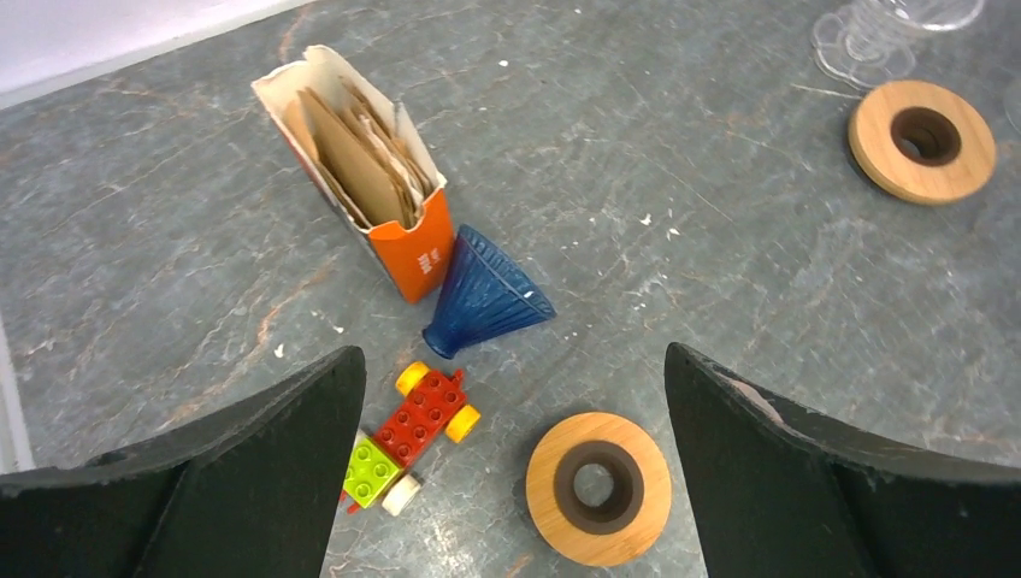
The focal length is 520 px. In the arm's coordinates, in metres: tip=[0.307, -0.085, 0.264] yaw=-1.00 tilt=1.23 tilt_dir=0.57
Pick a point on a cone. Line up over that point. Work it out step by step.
Cone: pixel (490, 304)
Where the gripper would land: (515, 432)
Offset right in the image ≈ -0.016 m
Offset up in the image ≈ 0.079 m
Image right, in the arm's axes = (cos(yaw), sin(yaw)) = (cos(-1.00), sin(-1.00)) = (0.540, -0.841)
Image up, in the arm's axes = (-sin(yaw), cos(yaw)) = (0.841, 0.540)
Move = offset right × image right + offset up × image up = -0.016 × (0.540, -0.841) + 0.079 × (0.841, 0.540) = (0.058, 0.056) m
Goal = tip + move = (0.307, -0.085) + (0.058, 0.056) = (0.365, -0.029) m
Distance to move = √(0.058² + 0.056²) = 0.081 m
Lined up before the move (within 0.02 m)? 0.081 ≥ 0.02, so no
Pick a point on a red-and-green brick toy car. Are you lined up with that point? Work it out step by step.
Red-and-green brick toy car: pixel (434, 408)
Where the gripper would land: (515, 432)
Offset right in the image ≈ -0.057 m
Offset up in the image ≈ 0.014 m
Image right, in the arm's axes = (cos(yaw), sin(yaw)) = (cos(-1.00), sin(-1.00)) = (0.540, -0.841)
Image up, in the arm's axes = (-sin(yaw), cos(yaw)) = (0.841, 0.540)
Move = offset right × image right + offset up × image up = -0.057 × (0.540, -0.841) + 0.014 × (0.841, 0.540) = (-0.019, 0.055) m
Goal = tip + move = (0.307, -0.085) + (-0.019, 0.055) = (0.288, -0.030) m
Distance to move = √((-0.019)² + 0.055²) = 0.058 m
Lined up (within 0.02 m)? 0.058 ≥ 0.02, so no
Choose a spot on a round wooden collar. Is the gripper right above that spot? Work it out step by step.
Round wooden collar: pixel (601, 535)
Where the gripper would land: (515, 432)
Offset right in the image ≈ 0.057 m
Offset up in the image ≈ -0.069 m
Image right, in the arm's axes = (cos(yaw), sin(yaw)) = (cos(-1.00), sin(-1.00)) = (0.540, -0.841)
Image up, in the arm's axes = (-sin(yaw), cos(yaw)) = (0.841, 0.540)
Move = offset right × image right + offset up × image up = 0.057 × (0.540, -0.841) + (-0.069) × (0.841, 0.540) = (-0.027, -0.085) m
Goal = tip + move = (0.307, -0.085) + (-0.027, -0.085) = (0.280, -0.170) m
Distance to move = √((-0.027)² + (-0.085)²) = 0.089 m
Lined up (within 0.02 m)? 0.089 ≥ 0.02, so no
